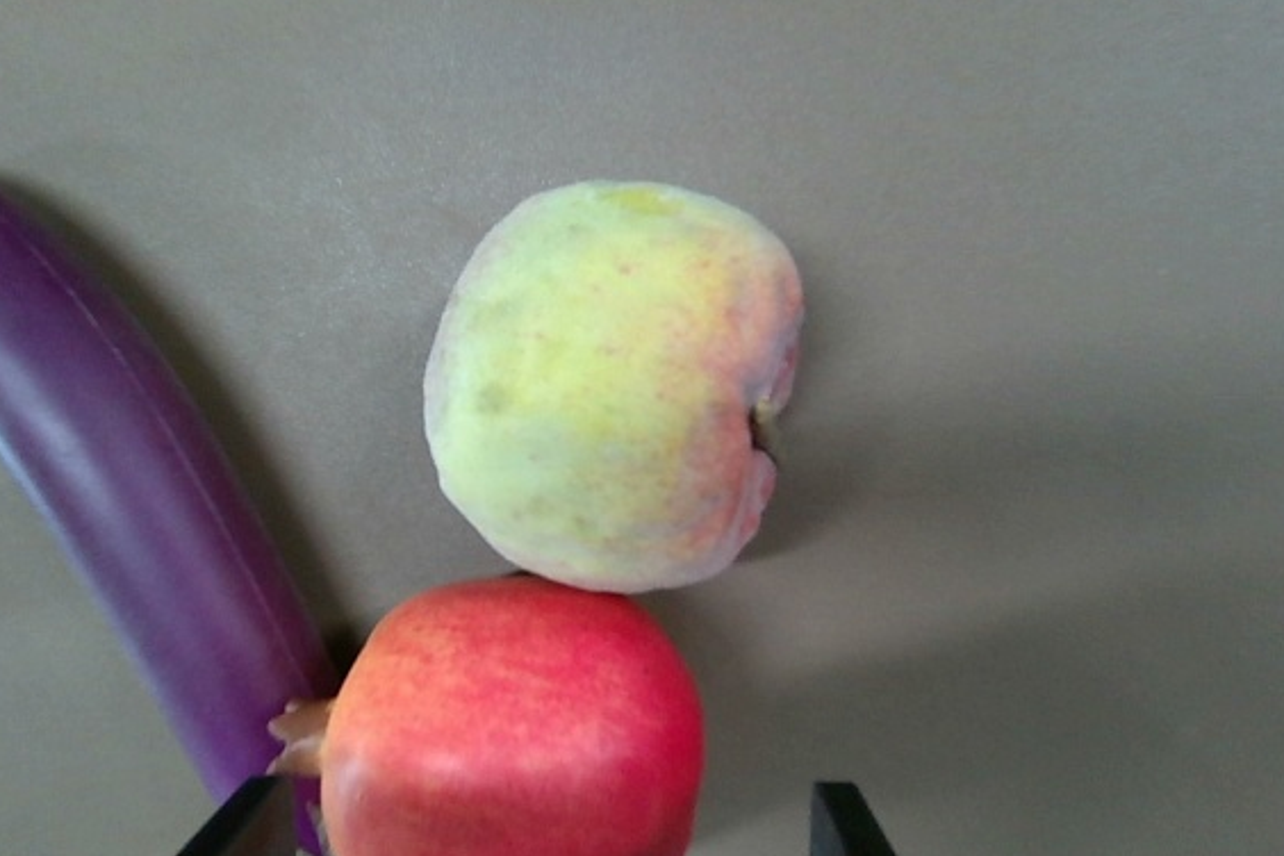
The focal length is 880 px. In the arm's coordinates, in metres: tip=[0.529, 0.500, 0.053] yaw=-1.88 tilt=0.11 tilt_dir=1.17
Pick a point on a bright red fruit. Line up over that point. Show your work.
Bright red fruit: pixel (513, 750)
Going straight down, the gripper lands at: (560, 802)
Error right in the picture ≈ -0.006 m
Error up in the picture ≈ 0.016 m
Picture right, in the arm's axes = (cos(yaw), sin(yaw)) = (cos(-1.88), sin(-1.88)) = (-0.304, -0.953)
Picture up, in the arm's axes = (-sin(yaw), cos(yaw)) = (0.953, -0.304)
Move = error right × picture right + error up × picture up = -0.006 × (-0.304, -0.953) + 0.016 × (0.953, -0.304) = (0.017, 0.001) m
Target = tip + move = (0.529, 0.500) + (0.017, 0.001) = (0.546, 0.501) m
Length of the move = √(0.017² + 0.001²) = 0.017 m
Already lined up (within 0.02 m)? 0.017 < 0.02, so yes
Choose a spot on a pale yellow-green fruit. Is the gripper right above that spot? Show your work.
Pale yellow-green fruit: pixel (608, 374)
Going straight down, the gripper lands at: (560, 802)
Error right in the picture ≈ 0.013 m
Error up in the picture ≈ 0.079 m
Picture right, in the arm's axes = (cos(yaw), sin(yaw)) = (cos(-1.88), sin(-1.88)) = (-0.304, -0.953)
Picture up, in the arm's axes = (-sin(yaw), cos(yaw)) = (0.953, -0.304)
Move = error right × picture right + error up × picture up = 0.013 × (-0.304, -0.953) + 0.079 × (0.953, -0.304) = (0.071, -0.036) m
Target = tip + move = (0.529, 0.500) + (0.071, -0.036) = (0.600, 0.464) m
Length of the move = √(0.071² + (-0.036)²) = 0.080 m
Lined up (within 0.02 m)? 0.080 ≥ 0.02, so no
